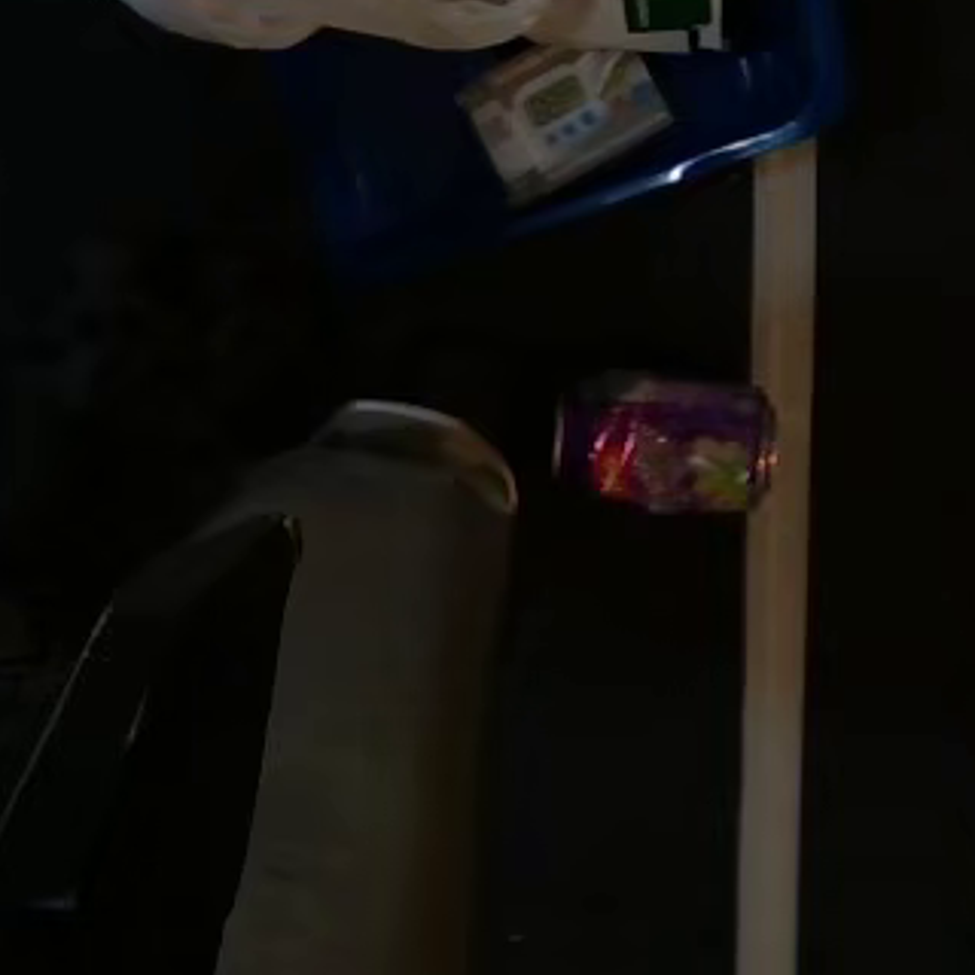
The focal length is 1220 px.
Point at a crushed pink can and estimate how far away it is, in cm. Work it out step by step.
Location: (668, 446)
Opposite edges: (554, 433), (772, 457)
Size in pixels = sqrt((772 - 554)**2 + (457 - 433)**2) = 219 px
Physical size ~ 10.6 cm
Distance from the camera = focal length * physical size / size in pixels = 1220 * 10.6 / 219 = 59.1 cm
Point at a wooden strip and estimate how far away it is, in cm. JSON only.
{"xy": [778, 623], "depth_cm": 64.1}
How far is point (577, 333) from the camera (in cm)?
63.4
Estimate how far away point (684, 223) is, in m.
0.629
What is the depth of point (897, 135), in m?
0.615
